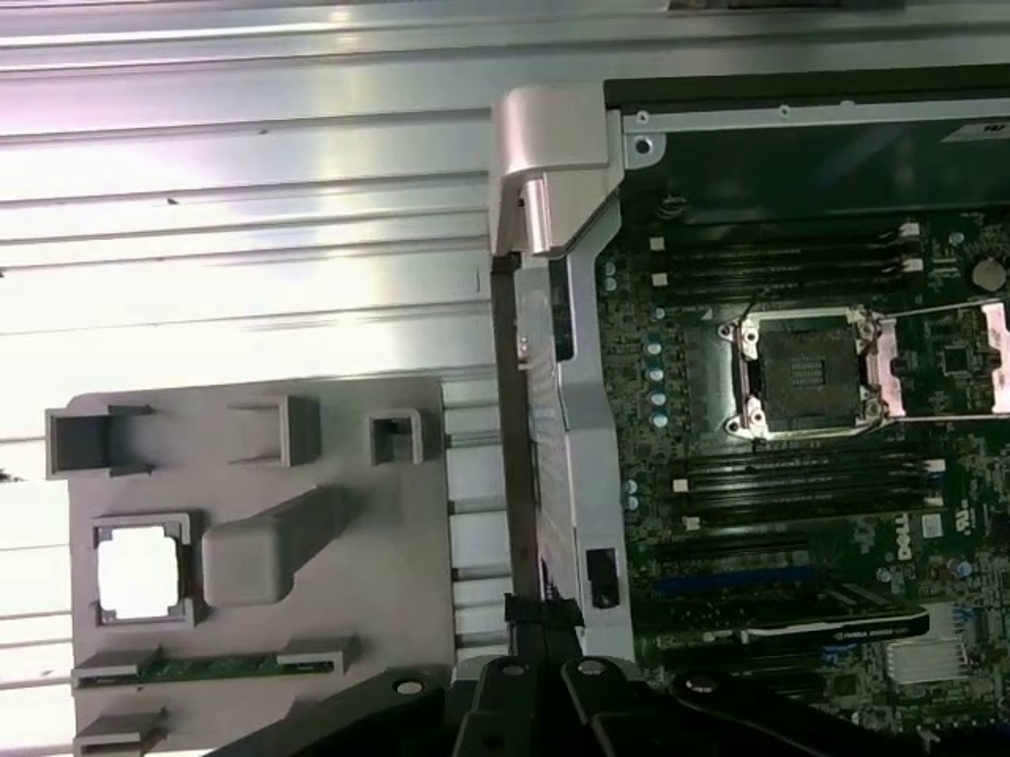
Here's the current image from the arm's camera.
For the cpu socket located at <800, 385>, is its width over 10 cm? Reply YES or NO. NO
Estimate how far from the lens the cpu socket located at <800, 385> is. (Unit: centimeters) 36.2
